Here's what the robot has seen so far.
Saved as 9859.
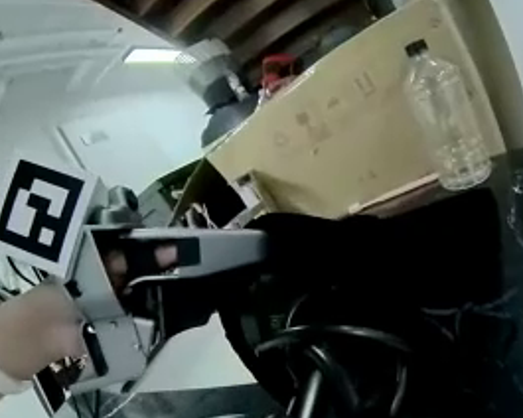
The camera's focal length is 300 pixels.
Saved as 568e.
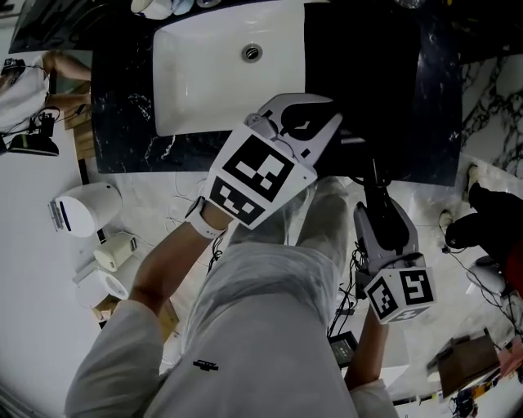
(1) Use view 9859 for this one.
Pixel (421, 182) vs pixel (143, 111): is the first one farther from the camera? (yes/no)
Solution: No
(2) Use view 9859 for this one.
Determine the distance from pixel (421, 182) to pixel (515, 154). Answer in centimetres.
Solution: 17.3 centimeters
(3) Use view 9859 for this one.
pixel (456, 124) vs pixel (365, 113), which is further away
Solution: Pixel (365, 113)
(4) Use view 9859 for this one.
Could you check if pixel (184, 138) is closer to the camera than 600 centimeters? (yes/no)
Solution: Yes
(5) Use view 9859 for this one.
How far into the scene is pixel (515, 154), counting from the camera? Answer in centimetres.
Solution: 38.7 centimeters
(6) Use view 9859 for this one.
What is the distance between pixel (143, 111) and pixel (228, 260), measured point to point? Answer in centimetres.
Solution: 365.3 centimeters
